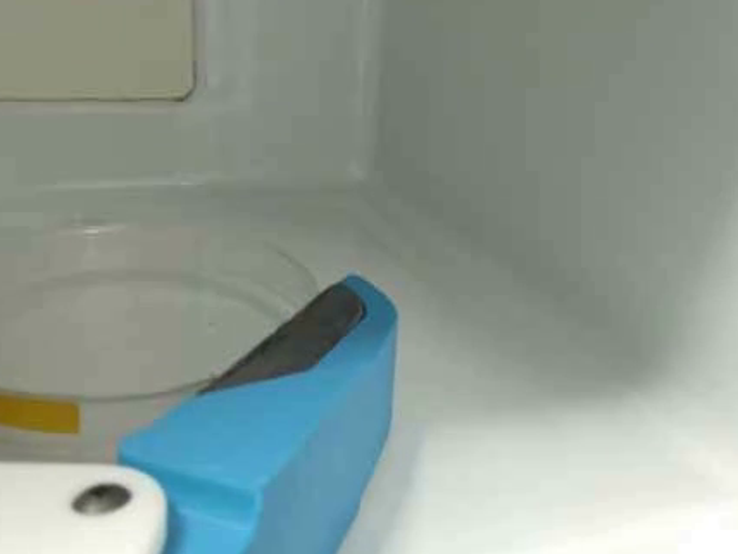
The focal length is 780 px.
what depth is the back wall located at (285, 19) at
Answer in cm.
32.4 centimetres from the camera.
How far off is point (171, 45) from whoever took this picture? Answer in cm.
Somewhere near 31.4 centimetres.
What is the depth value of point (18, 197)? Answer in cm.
It's about 31.2 centimetres away.
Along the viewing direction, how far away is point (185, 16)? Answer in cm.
Estimated at 31.1 centimetres.
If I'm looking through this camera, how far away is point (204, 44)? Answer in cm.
The depth is 31.8 centimetres.
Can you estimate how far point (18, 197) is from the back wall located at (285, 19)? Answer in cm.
Approximately 13.3 centimetres.
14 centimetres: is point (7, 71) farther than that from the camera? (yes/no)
Yes
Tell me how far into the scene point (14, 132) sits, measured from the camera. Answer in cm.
30.6 centimetres or so.
